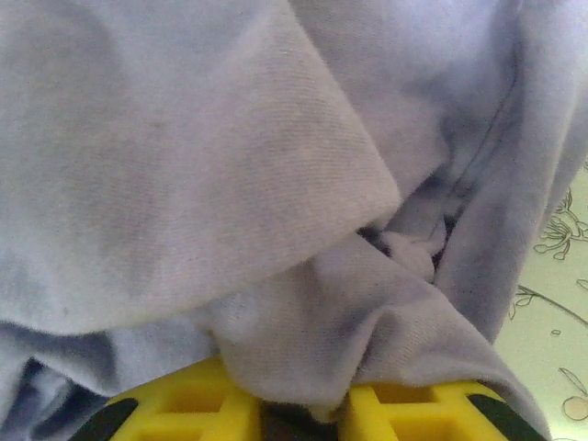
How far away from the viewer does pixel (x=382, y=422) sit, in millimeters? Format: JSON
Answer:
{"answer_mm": 57}
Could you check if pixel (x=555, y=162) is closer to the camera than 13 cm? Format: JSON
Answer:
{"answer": true}
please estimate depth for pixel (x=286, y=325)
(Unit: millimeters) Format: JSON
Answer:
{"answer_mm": 69}
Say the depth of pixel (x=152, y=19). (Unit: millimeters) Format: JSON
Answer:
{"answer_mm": 77}
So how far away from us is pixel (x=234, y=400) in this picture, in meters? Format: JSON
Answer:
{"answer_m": 0.065}
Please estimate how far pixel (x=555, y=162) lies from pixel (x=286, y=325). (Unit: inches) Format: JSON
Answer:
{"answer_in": 3.5}
